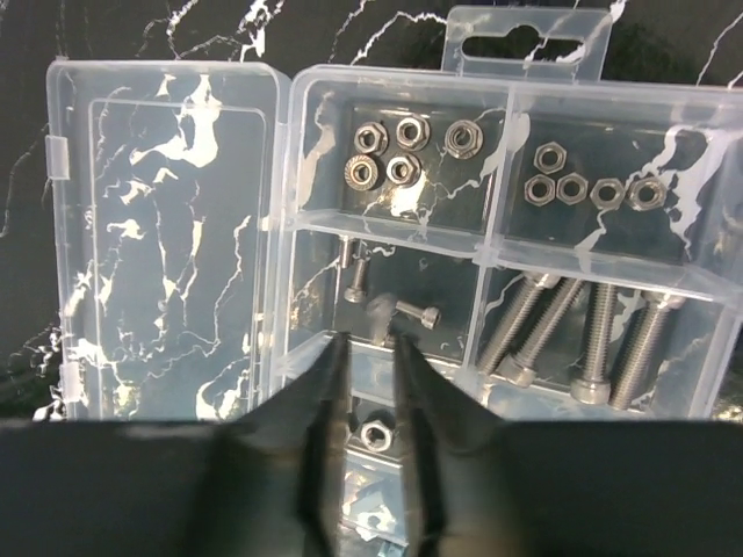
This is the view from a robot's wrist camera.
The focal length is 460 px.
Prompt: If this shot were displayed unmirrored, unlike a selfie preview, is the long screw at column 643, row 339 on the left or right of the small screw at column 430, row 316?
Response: Right

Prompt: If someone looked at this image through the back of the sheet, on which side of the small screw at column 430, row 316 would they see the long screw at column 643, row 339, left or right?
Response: Left

